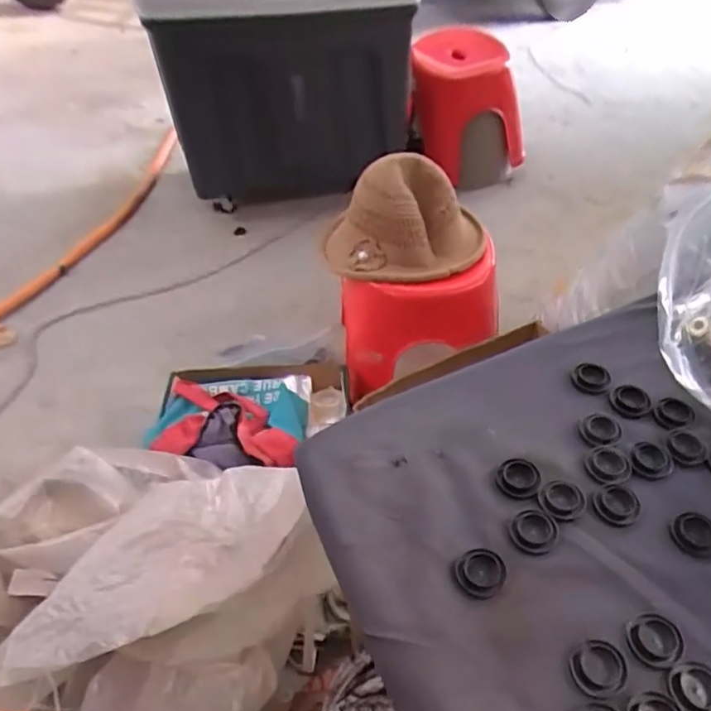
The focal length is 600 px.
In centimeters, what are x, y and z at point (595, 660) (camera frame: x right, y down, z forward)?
(14.3, 18.2, 32.3)

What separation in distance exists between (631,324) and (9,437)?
1063 mm

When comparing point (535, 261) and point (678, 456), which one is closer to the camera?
point (678, 456)

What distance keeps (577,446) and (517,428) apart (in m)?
0.05

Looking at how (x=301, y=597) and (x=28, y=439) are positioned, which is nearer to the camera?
(x=301, y=597)

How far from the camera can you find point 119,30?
8.094 feet

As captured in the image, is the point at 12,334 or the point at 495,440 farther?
the point at 12,334

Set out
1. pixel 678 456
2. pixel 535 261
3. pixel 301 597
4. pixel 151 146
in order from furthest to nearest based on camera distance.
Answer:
pixel 151 146
pixel 535 261
pixel 301 597
pixel 678 456

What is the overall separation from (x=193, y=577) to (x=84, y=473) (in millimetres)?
212

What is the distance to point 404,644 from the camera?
13.42 inches

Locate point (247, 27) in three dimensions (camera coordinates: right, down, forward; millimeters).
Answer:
(-202, -635, 1293)

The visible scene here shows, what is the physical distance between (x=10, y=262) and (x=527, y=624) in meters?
1.52

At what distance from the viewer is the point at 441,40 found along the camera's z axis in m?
1.66

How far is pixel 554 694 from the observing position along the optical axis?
31.4cm

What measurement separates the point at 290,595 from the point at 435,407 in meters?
0.27

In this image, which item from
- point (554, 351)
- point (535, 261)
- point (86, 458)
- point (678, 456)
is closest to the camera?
point (678, 456)

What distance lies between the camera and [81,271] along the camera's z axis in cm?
145.3

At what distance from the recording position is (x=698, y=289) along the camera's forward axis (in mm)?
513

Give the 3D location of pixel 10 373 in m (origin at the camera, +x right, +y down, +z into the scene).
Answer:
(-0.658, 0.045, 1.245)

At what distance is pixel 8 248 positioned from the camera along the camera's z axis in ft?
5.14

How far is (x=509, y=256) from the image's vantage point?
1481mm

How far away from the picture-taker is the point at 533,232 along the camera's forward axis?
1490 millimetres

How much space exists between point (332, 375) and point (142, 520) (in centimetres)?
56.5
